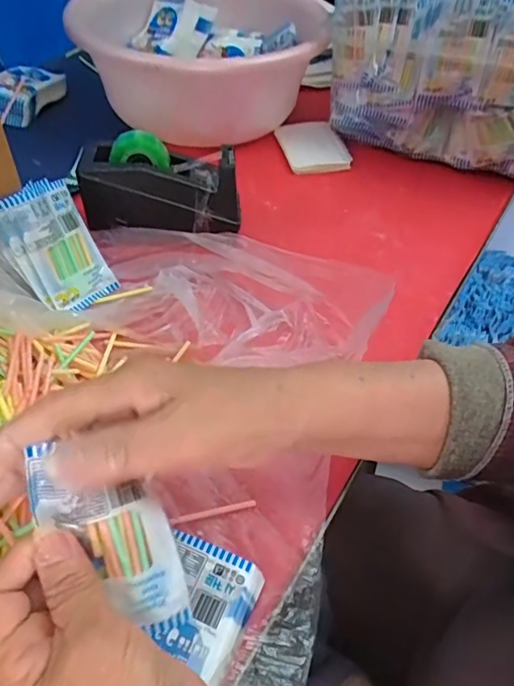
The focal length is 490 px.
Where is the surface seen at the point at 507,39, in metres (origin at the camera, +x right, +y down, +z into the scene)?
(0.275, -0.333, 0.564)

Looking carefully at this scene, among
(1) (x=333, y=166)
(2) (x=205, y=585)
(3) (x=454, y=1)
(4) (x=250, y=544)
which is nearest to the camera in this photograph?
(2) (x=205, y=585)

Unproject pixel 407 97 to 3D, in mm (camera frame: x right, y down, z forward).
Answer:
(187, -303, 631)

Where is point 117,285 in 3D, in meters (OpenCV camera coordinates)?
(-0.131, -0.054, 0.468)

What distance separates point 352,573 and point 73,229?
0.381 m

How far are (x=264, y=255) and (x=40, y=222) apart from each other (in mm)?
190

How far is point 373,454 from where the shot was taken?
0.282 m

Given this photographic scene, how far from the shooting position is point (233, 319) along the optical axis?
43.2 centimetres

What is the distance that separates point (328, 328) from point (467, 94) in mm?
381

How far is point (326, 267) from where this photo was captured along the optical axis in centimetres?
41.1

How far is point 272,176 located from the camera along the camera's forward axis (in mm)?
619

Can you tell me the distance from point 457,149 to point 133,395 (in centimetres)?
60.5

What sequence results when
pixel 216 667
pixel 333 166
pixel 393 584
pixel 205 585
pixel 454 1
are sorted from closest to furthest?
pixel 216 667 < pixel 205 585 < pixel 393 584 < pixel 454 1 < pixel 333 166

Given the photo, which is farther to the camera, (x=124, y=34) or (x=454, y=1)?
(x=124, y=34)

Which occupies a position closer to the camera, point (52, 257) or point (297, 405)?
point (297, 405)

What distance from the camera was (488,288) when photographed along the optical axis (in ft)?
3.082

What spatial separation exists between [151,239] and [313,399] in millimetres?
299

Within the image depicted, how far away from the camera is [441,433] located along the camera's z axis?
277 millimetres

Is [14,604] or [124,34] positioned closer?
[14,604]

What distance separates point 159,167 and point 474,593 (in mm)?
455

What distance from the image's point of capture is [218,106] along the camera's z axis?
0.620 m

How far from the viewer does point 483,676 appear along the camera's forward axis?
0.352 metres

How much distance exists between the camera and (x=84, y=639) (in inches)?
7.23
